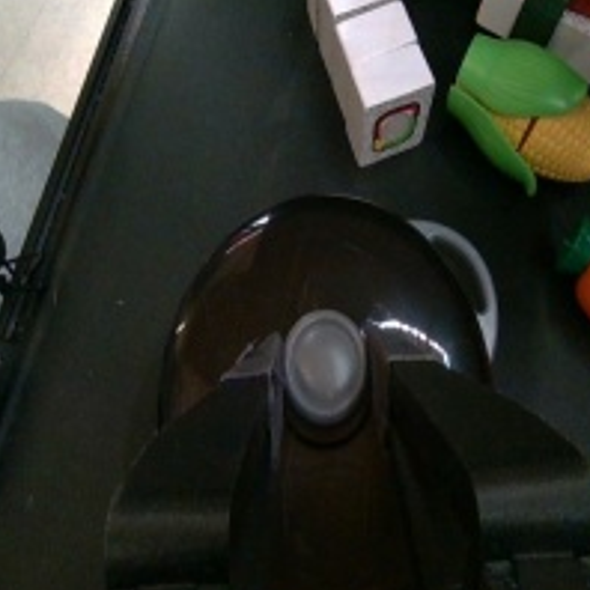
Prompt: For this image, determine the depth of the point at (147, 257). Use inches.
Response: 9.4 inches

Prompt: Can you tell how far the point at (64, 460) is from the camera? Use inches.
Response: 8.3 inches

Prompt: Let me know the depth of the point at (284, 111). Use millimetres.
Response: 260 millimetres

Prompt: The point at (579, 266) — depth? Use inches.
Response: 8.0 inches

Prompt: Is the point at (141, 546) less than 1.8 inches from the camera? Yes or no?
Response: No

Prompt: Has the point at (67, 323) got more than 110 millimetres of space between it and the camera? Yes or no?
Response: Yes

